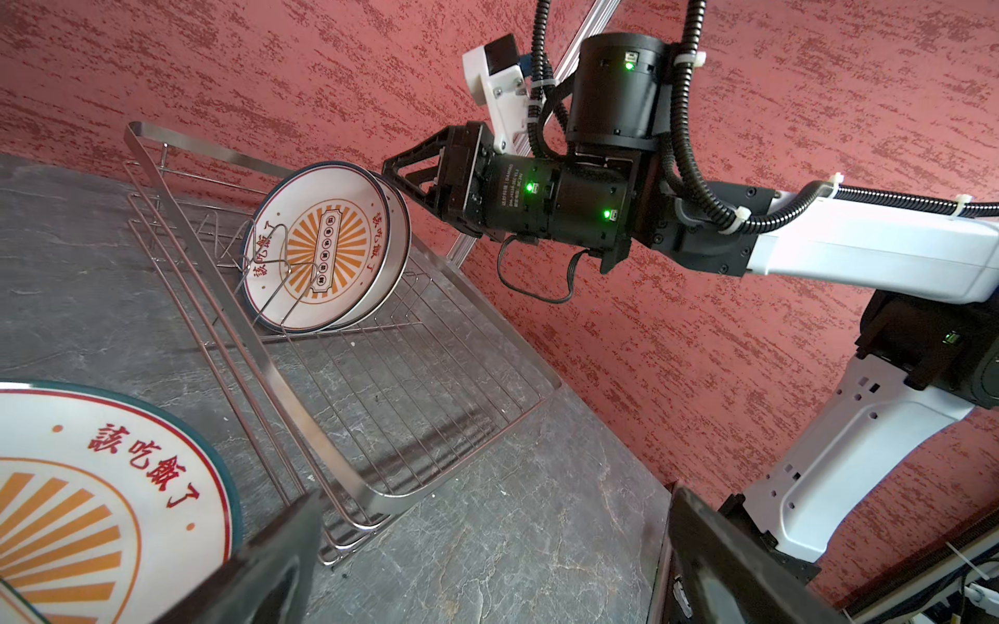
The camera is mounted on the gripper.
gripper tip distance to the dish rack seen at [369, 408] (cm)	31.7
the plate seen at [317, 243] forward separation from the fingertips along the gripper's axis (cm)	30.7
left or right from the fingertips to the plate seen at [317, 243]	left
